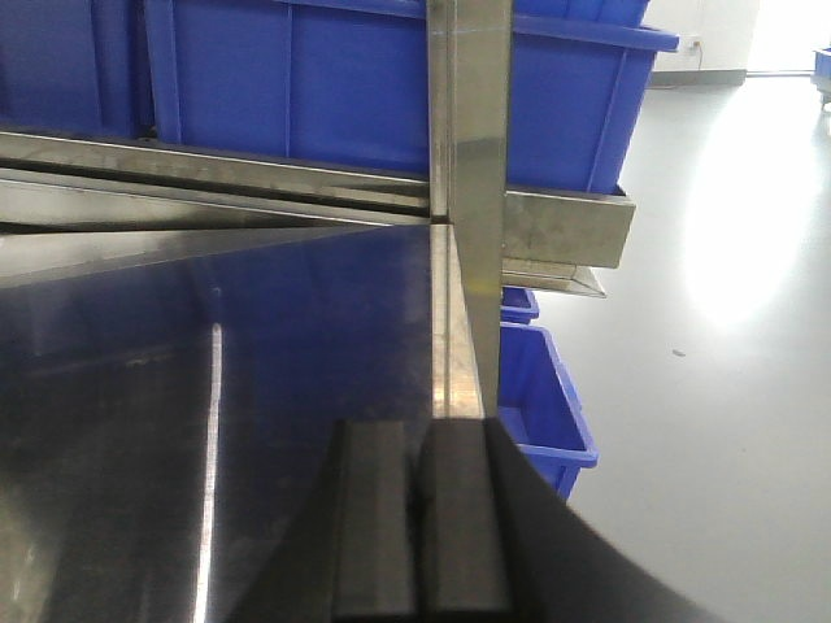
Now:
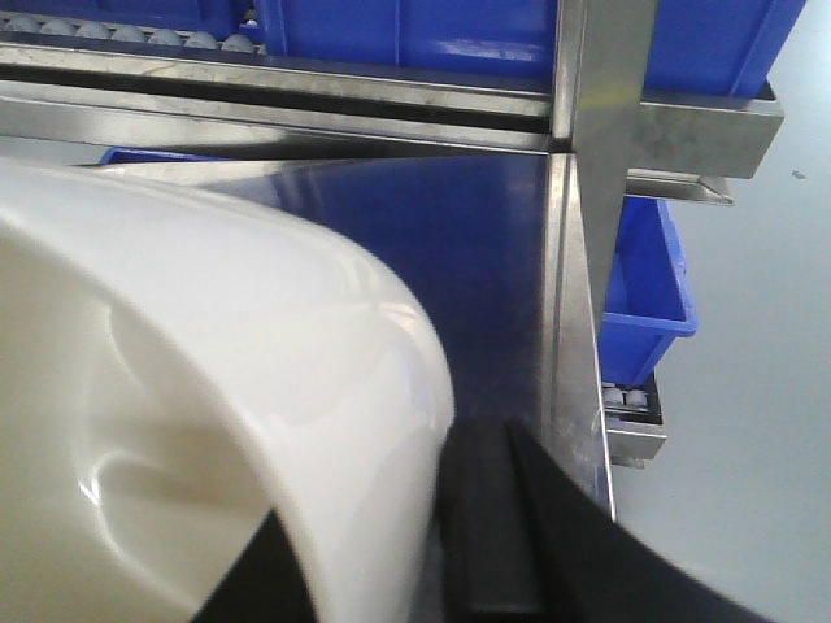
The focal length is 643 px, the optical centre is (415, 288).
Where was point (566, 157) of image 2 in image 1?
[445, 227]
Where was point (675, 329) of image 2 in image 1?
[578, 458]
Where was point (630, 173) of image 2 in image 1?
[507, 265]
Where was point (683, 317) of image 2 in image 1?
[583, 447]
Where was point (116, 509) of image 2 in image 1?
out of view
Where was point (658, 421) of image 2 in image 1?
hidden
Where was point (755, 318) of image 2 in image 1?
[658, 474]
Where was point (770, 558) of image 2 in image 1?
out of view
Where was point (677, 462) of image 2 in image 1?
out of view
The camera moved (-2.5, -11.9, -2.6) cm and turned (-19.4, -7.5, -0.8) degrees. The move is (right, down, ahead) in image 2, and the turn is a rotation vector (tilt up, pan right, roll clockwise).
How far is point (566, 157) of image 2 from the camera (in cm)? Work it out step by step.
Match in image 1: (445, 227)
Lens distortion: small
Without the rotation = (445, 227) rotated by (19.4, 7.5, 0.8) degrees = (541, -12)
Parallax in y = -12 - 157 = -169 px
Pixels from centre = -12 - 288 = -300 px
Depth = (focal length × move down - pixels from centre × move ahead) / parallax = (643 × (-11.9) - (-300) × (-2.6)) / (-169) = (-7651.7 - 780) / (-169) = -8431.7 / (-169) = 49.9 cm
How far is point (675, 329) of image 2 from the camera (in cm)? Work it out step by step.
Match in image 1: (578, 458)
Lens distortion: small
Without the rotation = (578, 458) rotated by (19.4, 7.5, 0.8) degrees = (664, 241)
Parallax in y = 241 - 329 = -88 px
Pixels from centre = 241 - 288 = -47 px
Depth = (focal length × move down - pixels from centre × move ahead) / parallax = (643 × (-11.9) - (-47) × (-2.6)) / (-88) = (-7651.7 - 122.2) / (-88) = -7773.9 / (-88) = 88.3 cm
